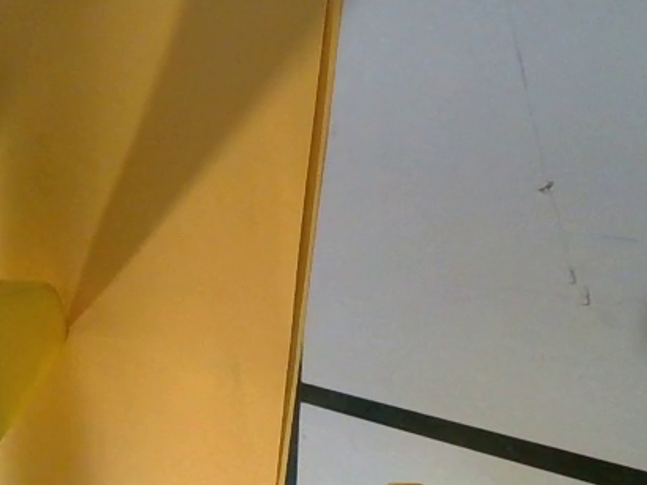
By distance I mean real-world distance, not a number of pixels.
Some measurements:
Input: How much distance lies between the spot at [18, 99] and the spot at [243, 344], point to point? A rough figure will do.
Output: About 10 centimetres
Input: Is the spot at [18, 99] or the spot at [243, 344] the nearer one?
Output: The spot at [243, 344]
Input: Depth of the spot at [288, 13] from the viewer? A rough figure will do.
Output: About 12 centimetres
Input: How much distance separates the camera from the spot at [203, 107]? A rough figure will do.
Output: About 13 centimetres
